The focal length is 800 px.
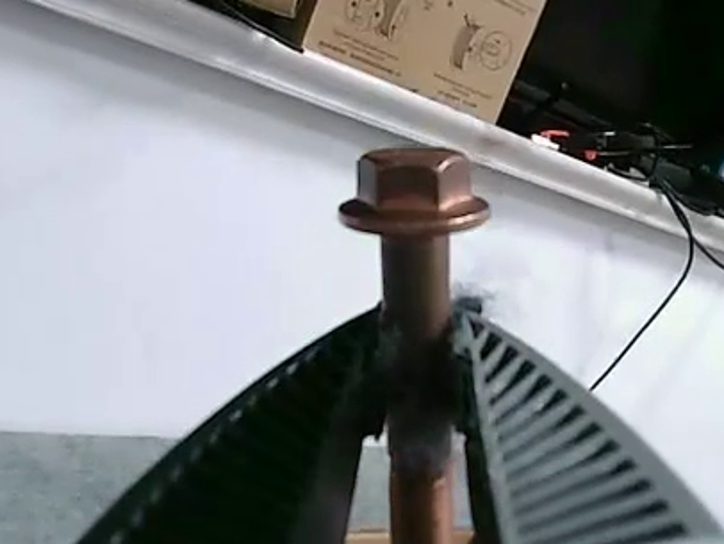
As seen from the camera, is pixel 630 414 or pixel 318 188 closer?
pixel 318 188

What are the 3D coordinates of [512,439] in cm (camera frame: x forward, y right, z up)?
(9.3, 1.7, -1.9)

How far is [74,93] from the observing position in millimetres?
450

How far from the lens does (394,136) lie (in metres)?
0.568

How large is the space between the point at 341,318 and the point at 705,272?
1.375 feet

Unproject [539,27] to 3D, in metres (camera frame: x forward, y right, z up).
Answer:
(0.750, 0.170, 0.234)

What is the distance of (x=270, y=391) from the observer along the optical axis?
0.115 m

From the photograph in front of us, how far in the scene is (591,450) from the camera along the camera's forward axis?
0.091 m

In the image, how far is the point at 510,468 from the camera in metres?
0.089

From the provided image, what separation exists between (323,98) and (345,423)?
16.36 inches

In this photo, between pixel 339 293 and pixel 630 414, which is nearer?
pixel 339 293

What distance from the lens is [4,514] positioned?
0.415 m

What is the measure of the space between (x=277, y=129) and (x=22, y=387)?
0.709ft

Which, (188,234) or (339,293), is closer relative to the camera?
(188,234)

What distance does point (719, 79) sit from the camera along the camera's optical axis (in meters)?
0.878

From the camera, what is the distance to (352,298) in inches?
23.62

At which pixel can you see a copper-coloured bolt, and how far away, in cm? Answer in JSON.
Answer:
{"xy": [418, 257], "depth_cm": 11.2}

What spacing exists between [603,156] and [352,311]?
0.920 feet
